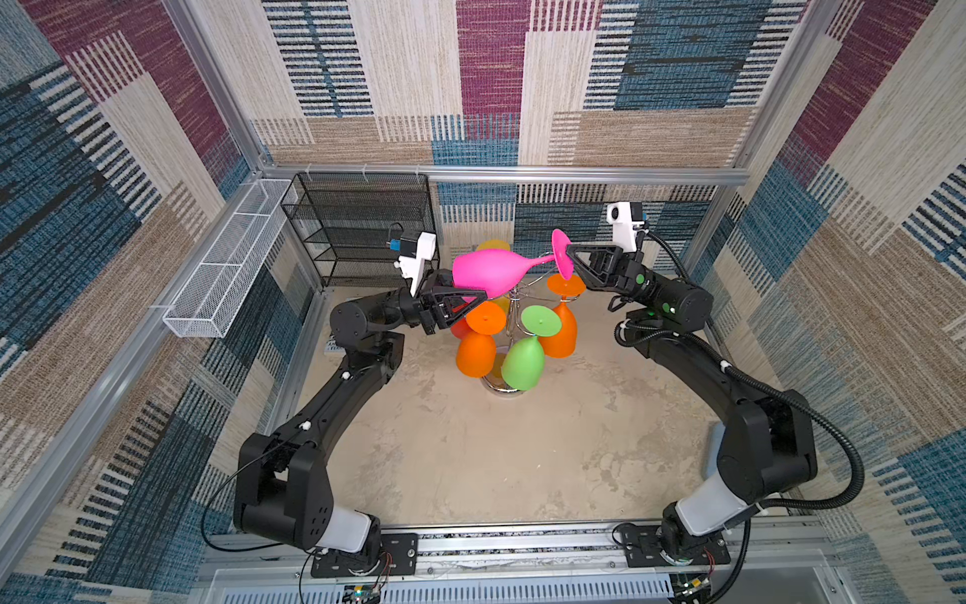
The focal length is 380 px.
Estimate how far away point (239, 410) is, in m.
0.868
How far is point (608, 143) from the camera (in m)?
0.942
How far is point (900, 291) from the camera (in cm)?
61.2
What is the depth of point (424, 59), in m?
0.780
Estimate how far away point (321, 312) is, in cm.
117.6
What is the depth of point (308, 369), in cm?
103.2
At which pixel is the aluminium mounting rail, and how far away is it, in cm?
(461, 564), 74.1 cm
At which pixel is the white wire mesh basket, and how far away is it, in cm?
(206, 306), 71.3 cm
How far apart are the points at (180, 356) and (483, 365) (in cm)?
56.6
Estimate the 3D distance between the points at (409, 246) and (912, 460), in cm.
84.7
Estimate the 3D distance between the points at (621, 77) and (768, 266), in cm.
55.2
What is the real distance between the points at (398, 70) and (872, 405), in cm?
109.0
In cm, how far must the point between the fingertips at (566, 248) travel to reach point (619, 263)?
8.3
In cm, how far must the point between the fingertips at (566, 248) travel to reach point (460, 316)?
19.3
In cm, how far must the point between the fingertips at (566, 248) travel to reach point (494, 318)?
19.3
